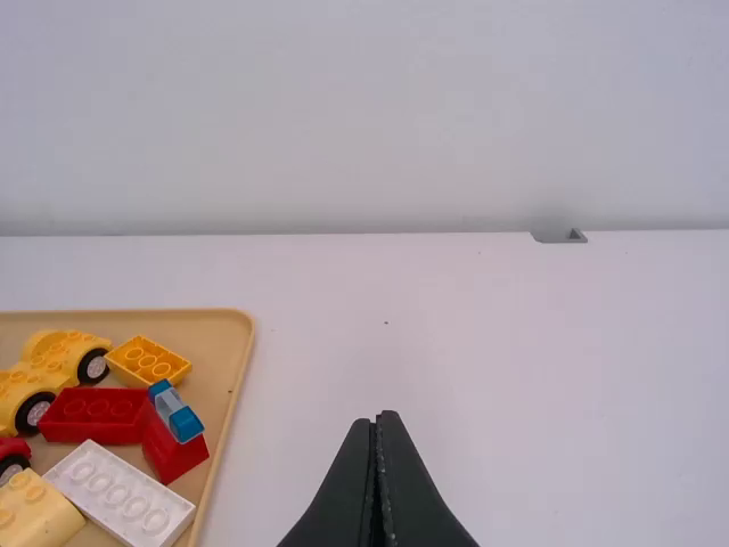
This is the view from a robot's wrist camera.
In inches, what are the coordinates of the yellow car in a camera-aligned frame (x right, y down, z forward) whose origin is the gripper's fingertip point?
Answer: (-9.4, 1.1, 9.4)
